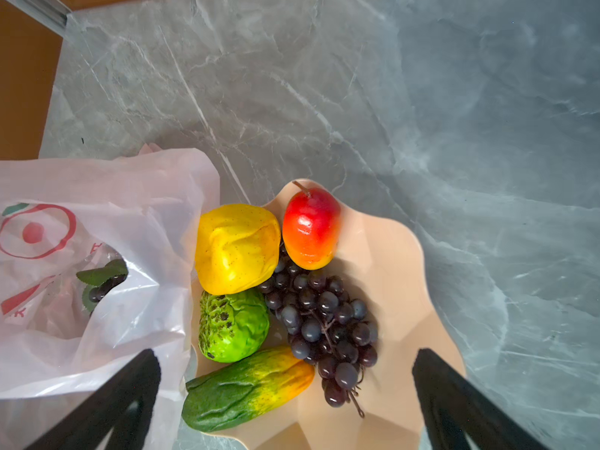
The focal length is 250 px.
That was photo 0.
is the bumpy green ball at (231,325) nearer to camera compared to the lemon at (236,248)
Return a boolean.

False

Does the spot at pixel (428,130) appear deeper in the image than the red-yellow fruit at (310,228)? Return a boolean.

True

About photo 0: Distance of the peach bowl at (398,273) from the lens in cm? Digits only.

22.0

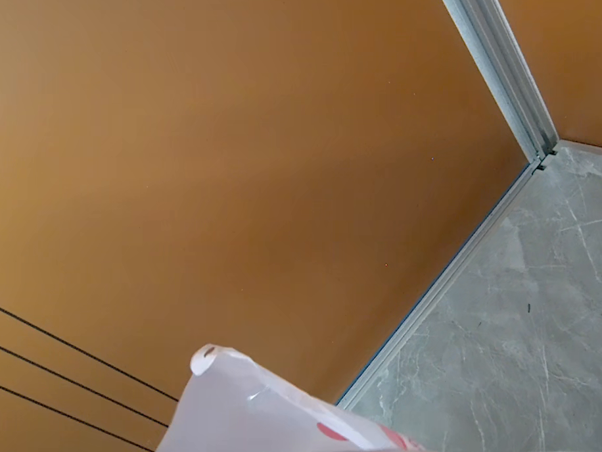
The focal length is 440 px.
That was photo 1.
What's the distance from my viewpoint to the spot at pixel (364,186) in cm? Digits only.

61.0

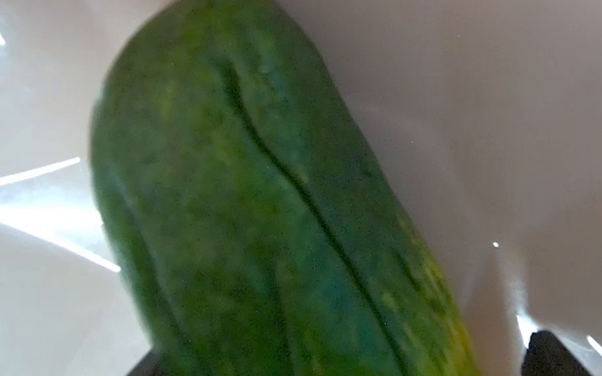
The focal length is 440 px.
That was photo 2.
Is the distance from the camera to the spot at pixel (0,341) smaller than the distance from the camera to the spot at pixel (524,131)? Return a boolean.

False

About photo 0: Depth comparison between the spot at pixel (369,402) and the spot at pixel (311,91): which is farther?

spot at pixel (311,91)

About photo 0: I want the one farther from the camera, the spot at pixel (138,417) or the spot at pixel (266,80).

spot at pixel (266,80)

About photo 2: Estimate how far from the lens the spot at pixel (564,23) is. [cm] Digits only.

6.6

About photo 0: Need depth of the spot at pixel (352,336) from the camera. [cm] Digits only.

22.7

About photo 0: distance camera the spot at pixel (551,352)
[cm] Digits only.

22.5

